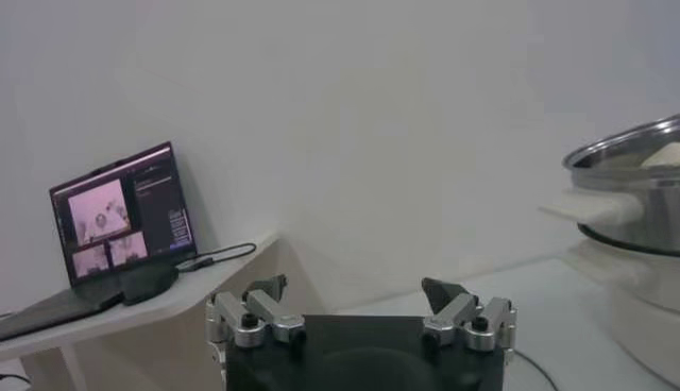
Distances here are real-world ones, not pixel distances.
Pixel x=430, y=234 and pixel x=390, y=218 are 8.5 centimeters apart.
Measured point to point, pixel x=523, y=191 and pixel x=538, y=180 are 3.3 centimeters apart.
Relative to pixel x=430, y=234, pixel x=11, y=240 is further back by 19.4 centimeters.
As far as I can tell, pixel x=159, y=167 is 75.5 centimeters from the camera.
